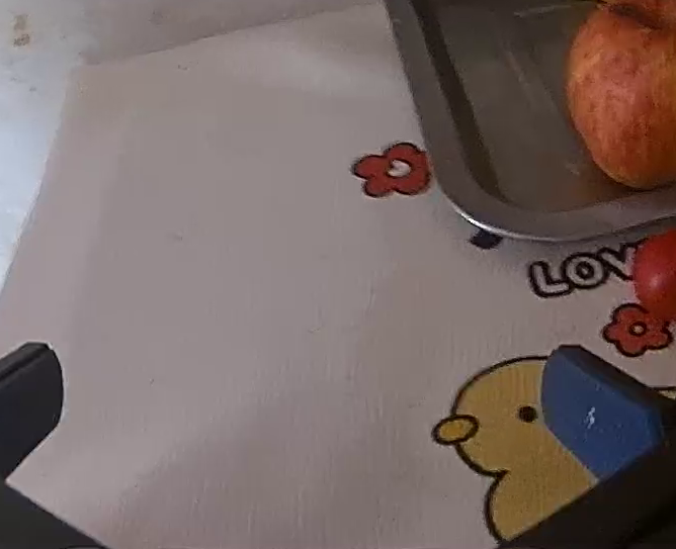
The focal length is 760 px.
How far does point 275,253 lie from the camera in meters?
0.243

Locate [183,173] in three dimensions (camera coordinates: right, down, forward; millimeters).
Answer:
(-60, -39, 285)

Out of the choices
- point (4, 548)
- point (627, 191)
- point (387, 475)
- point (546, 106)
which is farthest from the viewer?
point (546, 106)

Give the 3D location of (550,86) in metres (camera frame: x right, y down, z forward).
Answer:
(0.084, -0.072, 0.278)

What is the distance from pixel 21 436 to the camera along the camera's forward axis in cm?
11.6

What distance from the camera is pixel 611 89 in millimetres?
200

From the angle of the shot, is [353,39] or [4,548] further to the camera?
[353,39]

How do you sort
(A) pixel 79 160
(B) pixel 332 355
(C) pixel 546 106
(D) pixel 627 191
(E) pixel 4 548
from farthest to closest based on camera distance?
(A) pixel 79 160, (C) pixel 546 106, (D) pixel 627 191, (B) pixel 332 355, (E) pixel 4 548

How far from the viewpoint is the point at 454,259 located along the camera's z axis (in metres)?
0.226

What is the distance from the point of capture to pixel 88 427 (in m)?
0.204

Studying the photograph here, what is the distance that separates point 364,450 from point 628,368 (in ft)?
0.233

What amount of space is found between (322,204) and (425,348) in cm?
7.4

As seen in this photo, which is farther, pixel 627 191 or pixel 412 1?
pixel 412 1

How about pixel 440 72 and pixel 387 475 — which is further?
pixel 440 72

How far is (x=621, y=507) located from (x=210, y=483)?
0.426ft

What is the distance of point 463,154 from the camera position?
0.237 metres

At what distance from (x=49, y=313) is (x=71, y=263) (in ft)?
0.082

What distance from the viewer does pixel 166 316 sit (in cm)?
23.1

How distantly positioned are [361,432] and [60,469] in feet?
0.274

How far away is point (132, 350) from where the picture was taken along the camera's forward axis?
0.224m

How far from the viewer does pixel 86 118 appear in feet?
1.087

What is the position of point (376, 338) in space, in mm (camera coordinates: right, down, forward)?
(11, 18, 210)

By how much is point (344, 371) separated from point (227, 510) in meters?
0.050
